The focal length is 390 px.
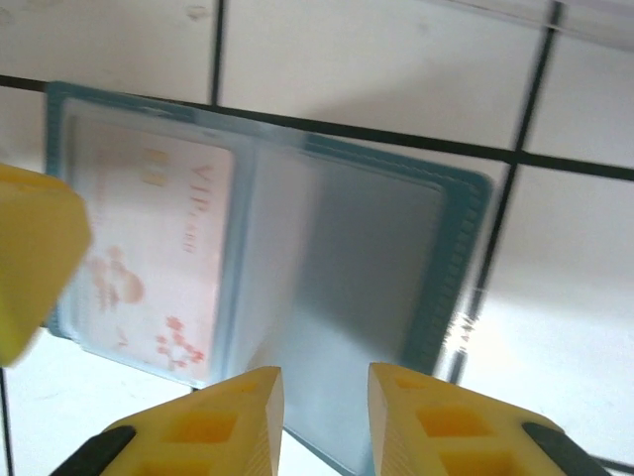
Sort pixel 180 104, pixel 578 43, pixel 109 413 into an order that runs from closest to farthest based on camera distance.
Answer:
pixel 578 43 < pixel 180 104 < pixel 109 413

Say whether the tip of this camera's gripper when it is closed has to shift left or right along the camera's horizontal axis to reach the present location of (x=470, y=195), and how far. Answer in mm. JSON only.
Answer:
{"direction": "right", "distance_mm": 36}

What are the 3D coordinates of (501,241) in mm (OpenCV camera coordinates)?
(60, 0, 127)

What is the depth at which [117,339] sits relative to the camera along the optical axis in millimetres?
161

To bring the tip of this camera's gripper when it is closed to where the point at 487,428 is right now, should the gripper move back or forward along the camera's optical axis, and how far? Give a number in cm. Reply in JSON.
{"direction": "back", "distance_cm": 3.0}

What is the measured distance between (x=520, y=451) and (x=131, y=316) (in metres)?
0.144

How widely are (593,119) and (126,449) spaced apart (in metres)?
0.140

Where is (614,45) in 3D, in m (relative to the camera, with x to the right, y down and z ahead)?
(0.083, -0.055, 0.108)

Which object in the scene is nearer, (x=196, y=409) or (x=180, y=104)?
(x=196, y=409)

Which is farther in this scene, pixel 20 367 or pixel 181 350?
pixel 20 367

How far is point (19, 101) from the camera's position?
0.483 ft

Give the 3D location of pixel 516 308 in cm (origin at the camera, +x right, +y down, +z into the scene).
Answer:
(6.8, 2.3, 13.2)

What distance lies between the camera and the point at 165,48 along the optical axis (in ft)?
0.432

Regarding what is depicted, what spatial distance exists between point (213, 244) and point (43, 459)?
16.1 centimetres

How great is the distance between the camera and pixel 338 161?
0.370 ft

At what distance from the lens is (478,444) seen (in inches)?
2.27

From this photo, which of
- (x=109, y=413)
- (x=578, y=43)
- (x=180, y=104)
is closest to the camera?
(x=578, y=43)

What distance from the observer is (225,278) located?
0.450ft

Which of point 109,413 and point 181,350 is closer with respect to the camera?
point 181,350

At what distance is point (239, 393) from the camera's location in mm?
76

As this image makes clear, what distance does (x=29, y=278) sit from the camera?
0.259 ft

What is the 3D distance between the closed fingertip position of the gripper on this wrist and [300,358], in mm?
34

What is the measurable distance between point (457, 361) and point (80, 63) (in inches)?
6.78

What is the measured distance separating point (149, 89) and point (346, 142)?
0.072m

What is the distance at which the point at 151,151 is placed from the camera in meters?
0.139

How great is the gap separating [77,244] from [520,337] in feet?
0.454

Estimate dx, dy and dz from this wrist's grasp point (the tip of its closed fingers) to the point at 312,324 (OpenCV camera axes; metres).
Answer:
(-0.003, -0.009, 0.030)
